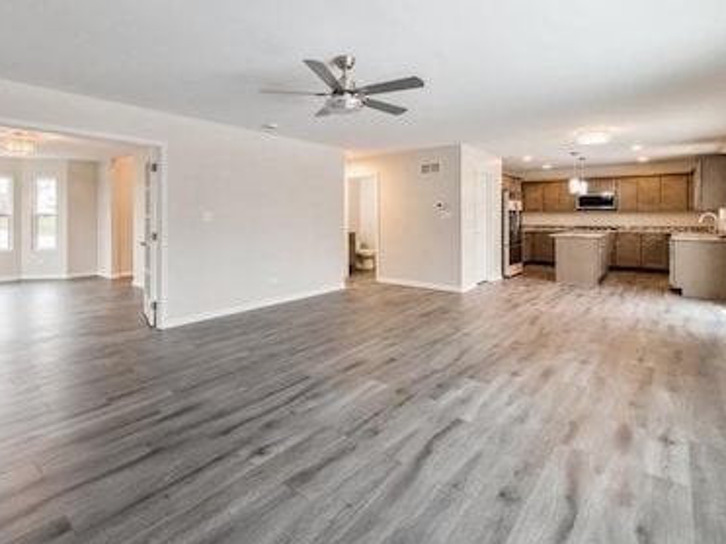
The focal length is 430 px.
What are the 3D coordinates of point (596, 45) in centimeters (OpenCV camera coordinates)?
(161, -162, 303)

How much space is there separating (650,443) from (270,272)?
15.5 feet

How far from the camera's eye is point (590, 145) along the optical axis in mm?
7025

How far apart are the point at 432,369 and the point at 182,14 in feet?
10.4

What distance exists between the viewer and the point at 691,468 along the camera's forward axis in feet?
7.99

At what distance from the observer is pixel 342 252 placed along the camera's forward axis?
757cm

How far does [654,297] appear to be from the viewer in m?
7.19

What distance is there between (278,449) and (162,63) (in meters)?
2.87

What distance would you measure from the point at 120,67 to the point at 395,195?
5.42 m

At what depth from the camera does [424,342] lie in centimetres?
451

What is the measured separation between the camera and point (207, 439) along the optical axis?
2.50m

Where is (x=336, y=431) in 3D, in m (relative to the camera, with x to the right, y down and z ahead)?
(-0.19, 0.93, 2.65)

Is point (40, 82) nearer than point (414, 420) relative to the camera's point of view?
No

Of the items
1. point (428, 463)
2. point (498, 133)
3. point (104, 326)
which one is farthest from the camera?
point (498, 133)

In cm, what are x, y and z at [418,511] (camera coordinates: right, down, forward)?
(22, 102, 201)

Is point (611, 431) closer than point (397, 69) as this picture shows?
Yes

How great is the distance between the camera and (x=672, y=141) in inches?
275

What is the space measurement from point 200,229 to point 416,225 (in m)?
3.94

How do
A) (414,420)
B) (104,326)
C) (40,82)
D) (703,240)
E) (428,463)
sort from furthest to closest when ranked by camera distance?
(703,240), (104,326), (40,82), (414,420), (428,463)

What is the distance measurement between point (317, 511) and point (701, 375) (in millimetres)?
3437

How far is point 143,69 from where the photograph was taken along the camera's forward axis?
10.3 ft

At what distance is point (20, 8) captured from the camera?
213cm

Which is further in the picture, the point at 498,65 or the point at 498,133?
the point at 498,133
